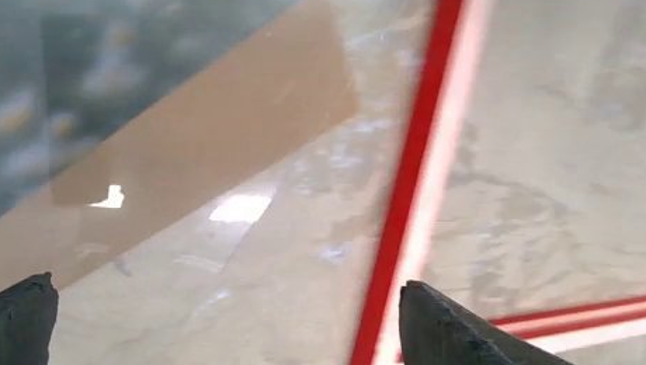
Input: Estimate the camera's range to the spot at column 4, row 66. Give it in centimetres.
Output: 19.8 centimetres
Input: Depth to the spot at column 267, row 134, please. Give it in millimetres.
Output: 266 millimetres
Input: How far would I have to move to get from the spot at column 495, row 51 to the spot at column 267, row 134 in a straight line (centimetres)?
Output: 13.6 centimetres
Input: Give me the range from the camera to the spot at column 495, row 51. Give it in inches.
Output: 12.8 inches
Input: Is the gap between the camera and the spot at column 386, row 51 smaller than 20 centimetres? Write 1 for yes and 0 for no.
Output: 0
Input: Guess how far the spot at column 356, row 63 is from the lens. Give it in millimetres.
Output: 281 millimetres
